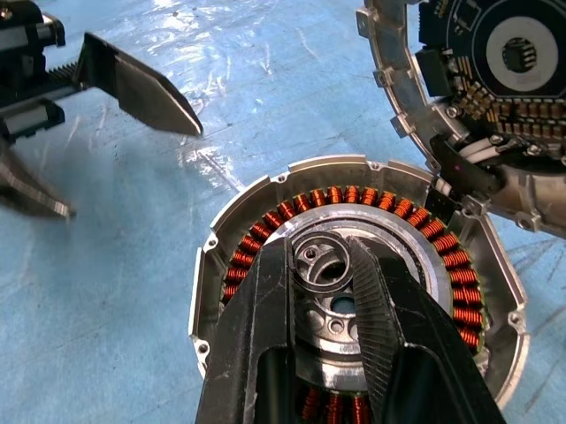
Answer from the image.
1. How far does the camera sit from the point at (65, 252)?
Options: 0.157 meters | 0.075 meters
0.157 meters
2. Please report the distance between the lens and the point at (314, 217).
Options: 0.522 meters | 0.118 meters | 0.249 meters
0.118 meters
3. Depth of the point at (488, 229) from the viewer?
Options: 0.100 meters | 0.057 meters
0.100 meters
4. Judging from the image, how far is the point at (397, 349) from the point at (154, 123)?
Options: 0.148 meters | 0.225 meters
0.148 meters
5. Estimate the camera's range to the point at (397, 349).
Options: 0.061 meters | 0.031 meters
0.061 meters
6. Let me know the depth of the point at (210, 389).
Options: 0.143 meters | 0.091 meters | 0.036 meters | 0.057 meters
0.057 meters
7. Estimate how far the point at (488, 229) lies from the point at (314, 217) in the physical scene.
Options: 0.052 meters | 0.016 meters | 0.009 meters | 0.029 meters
0.052 meters
